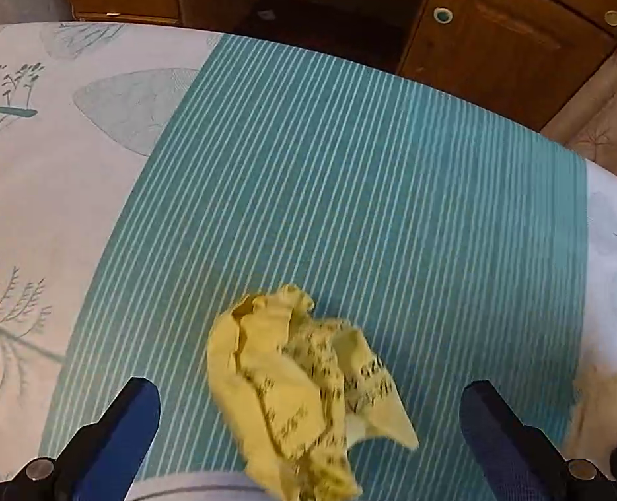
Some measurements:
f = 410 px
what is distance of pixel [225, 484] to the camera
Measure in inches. 5.4 in
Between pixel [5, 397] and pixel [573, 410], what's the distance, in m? 0.271 m
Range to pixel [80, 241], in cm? 16.7 cm
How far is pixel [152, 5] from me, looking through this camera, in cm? 76.9 cm
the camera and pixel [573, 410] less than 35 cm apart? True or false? True
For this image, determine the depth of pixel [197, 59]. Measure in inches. 8.1 in
